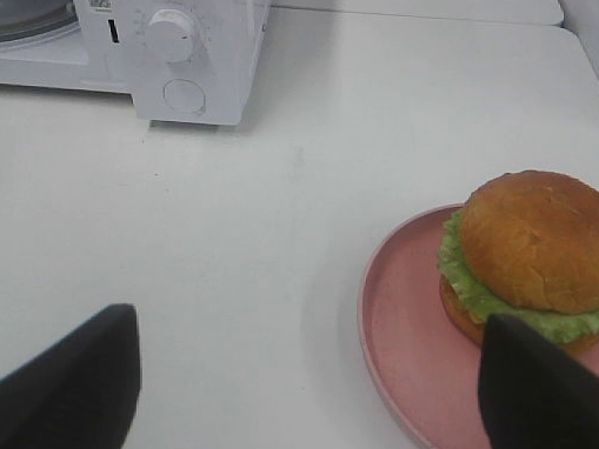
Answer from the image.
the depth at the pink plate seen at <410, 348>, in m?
Approximately 0.382 m.

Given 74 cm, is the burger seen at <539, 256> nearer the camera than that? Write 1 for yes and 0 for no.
1

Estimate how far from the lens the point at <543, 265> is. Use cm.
32.9 cm, roughly.

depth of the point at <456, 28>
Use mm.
Estimated at 645 mm.

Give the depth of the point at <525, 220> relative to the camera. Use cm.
It's 33.6 cm away.

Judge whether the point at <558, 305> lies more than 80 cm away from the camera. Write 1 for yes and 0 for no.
0

